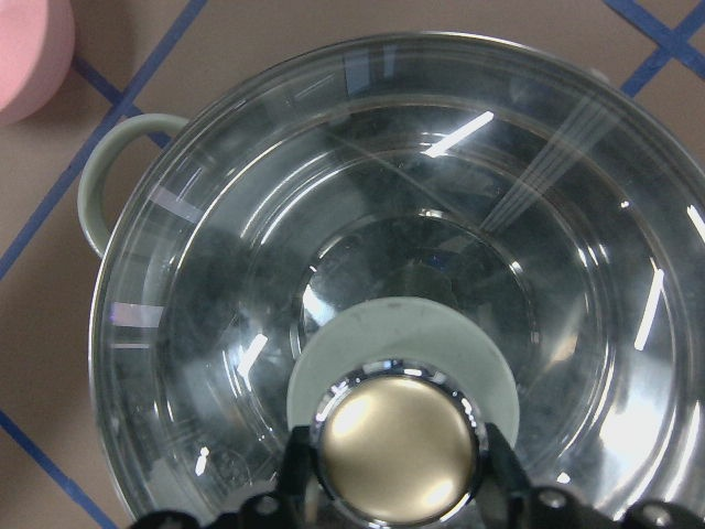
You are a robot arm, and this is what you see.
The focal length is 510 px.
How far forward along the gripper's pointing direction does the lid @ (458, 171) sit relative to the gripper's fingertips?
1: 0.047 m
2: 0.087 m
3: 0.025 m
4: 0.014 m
2

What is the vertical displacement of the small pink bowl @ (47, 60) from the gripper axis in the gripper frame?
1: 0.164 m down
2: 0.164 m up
2

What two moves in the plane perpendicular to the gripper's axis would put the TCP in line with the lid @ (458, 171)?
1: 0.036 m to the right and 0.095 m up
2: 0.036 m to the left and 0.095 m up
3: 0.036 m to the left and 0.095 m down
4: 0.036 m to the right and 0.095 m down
1

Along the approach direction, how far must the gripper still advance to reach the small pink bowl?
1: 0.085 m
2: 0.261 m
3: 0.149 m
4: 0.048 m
3

